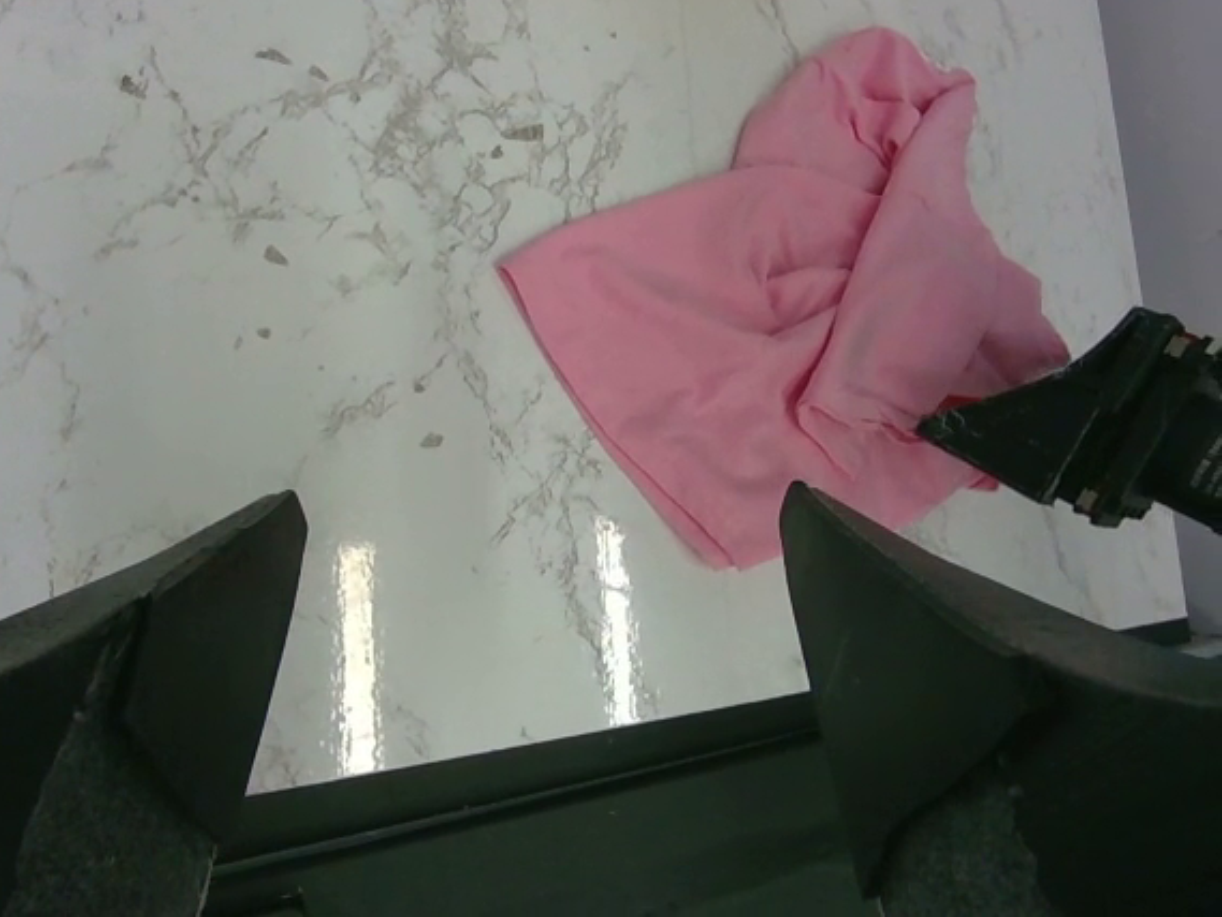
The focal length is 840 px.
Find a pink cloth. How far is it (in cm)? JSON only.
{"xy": [752, 327], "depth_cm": 48.3}
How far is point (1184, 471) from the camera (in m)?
0.380
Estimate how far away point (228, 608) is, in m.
0.114
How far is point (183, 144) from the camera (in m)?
0.344
